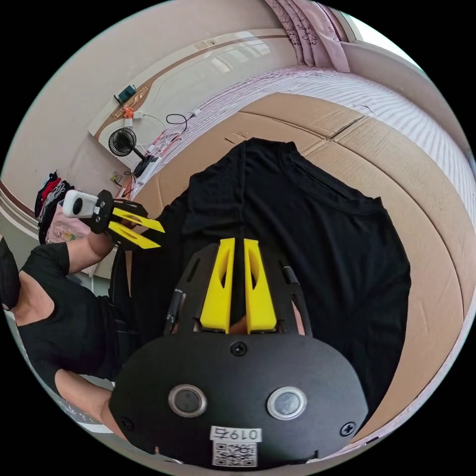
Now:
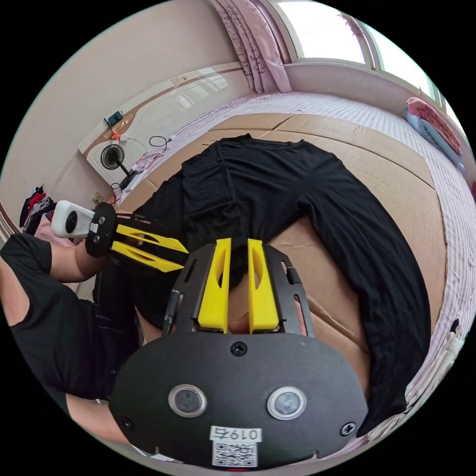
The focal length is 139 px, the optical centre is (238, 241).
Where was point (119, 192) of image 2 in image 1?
[133, 180]
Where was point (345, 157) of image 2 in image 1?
[418, 265]
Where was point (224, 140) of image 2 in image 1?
[254, 143]
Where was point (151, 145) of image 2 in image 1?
[169, 122]
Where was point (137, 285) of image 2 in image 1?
[144, 335]
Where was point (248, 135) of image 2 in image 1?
[290, 144]
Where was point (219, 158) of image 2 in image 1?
[239, 191]
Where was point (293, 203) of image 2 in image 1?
hidden
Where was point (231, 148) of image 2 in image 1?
[262, 166]
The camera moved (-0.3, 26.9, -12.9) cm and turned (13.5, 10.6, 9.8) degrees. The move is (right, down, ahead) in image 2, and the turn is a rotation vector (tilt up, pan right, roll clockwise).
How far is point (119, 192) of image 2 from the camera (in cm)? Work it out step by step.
Same point in image 1: (133, 180)
Lens distortion: too large to triangulate
Estimated depth ≈ 83.7 cm
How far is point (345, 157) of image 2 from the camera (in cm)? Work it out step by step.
Same point in image 1: (418, 265)
Lens distortion: too large to triangulate
Estimated depth ≈ 29.5 cm
